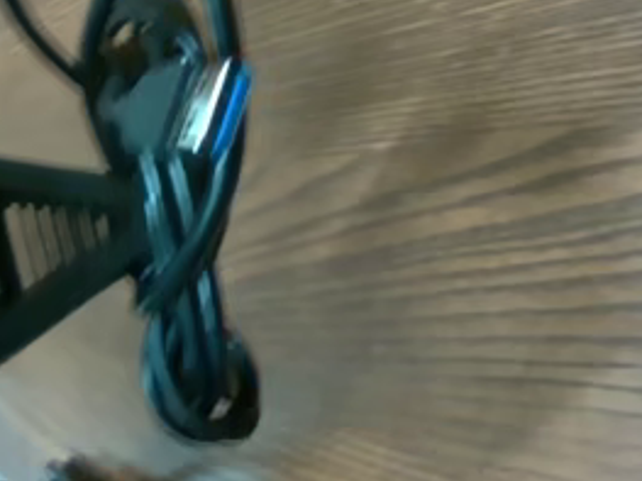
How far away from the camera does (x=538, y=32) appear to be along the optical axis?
27.3 centimetres

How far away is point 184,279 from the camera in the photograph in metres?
0.182

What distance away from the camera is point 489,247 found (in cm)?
28.6

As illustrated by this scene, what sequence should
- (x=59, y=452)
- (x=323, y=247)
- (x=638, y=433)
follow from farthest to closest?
1. (x=59, y=452)
2. (x=323, y=247)
3. (x=638, y=433)

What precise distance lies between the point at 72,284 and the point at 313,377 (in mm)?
154

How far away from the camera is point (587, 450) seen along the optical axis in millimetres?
253

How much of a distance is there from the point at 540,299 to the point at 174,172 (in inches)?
5.66

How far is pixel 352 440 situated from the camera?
0.339m

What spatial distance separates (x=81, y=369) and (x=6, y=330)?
0.366 metres

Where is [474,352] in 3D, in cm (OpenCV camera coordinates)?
(5.5, 4.1, 29.0)

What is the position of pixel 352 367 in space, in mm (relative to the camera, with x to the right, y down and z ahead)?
(13, 54, 341)

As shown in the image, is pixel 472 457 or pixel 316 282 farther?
pixel 316 282

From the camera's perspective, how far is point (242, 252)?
16.09 inches

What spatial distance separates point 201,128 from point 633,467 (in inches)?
6.52

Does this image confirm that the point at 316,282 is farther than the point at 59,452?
No

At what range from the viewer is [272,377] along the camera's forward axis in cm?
38.5

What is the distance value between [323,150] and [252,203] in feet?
0.198

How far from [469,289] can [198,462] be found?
8.50 inches

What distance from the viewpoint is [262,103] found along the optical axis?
1.312 ft

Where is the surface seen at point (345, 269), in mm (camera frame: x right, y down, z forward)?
(10, 13, 346)

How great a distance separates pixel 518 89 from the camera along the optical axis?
27.9 centimetres

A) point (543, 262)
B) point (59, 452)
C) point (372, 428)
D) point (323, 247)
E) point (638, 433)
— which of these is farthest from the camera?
point (59, 452)

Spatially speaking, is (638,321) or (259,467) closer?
(638,321)
